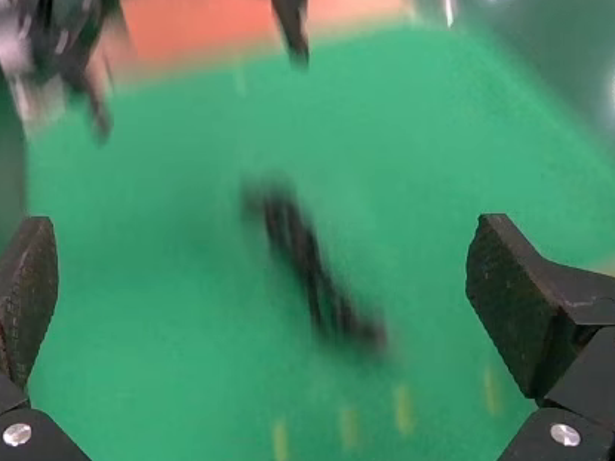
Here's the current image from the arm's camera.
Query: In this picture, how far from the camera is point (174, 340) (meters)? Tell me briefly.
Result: Approximately 0.494 m.
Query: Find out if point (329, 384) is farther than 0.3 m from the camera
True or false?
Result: True
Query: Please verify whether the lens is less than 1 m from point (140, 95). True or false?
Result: True
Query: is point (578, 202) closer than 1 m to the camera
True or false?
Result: True
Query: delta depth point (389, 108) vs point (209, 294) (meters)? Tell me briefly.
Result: Something like 0.150 m.
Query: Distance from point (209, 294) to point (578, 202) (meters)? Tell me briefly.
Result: Approximately 0.328 m.
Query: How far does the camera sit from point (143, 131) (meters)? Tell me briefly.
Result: Point (143, 131) sits about 0.641 m away.
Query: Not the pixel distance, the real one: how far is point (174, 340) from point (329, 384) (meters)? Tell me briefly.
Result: 0.122 m
